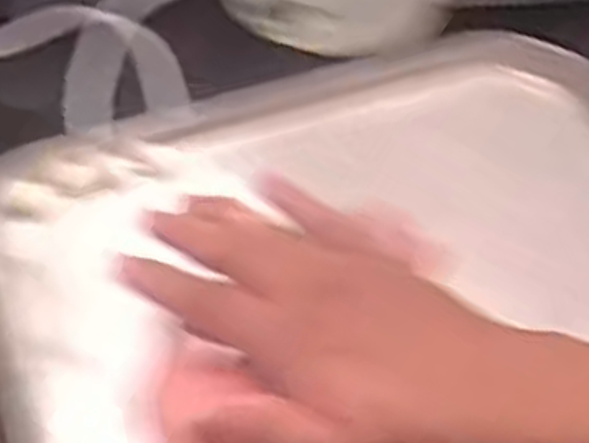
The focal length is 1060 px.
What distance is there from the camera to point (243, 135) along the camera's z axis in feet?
2.457

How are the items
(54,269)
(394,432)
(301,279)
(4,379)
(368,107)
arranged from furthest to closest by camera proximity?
(368,107)
(54,269)
(4,379)
(301,279)
(394,432)

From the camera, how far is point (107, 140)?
2.402 feet

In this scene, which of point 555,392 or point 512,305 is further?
point 512,305

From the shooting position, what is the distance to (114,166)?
735mm

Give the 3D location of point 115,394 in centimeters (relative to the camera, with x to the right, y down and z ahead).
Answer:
(-11.3, 10.9, 66.3)

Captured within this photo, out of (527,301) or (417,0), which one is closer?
(527,301)

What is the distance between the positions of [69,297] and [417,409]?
35.1cm

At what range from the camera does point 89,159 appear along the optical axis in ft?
2.391

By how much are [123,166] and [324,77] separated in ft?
0.516

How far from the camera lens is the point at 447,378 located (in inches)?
15.96

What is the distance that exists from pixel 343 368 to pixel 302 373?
0.055 feet

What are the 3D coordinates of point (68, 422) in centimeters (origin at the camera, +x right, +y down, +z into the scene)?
(-13.6, 12.1, 63.0)

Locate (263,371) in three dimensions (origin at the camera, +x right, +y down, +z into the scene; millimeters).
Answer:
(-13, 60, 423)

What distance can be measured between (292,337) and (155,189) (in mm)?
347

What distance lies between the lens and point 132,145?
0.735m

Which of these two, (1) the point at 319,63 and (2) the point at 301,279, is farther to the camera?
(1) the point at 319,63

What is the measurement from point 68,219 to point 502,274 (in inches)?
11.77

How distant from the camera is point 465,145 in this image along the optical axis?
77.3cm

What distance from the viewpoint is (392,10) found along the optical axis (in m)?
0.807

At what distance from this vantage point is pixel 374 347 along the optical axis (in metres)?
0.410

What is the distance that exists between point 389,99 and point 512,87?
0.302 ft

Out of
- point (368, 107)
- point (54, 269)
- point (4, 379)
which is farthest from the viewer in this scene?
point (368, 107)
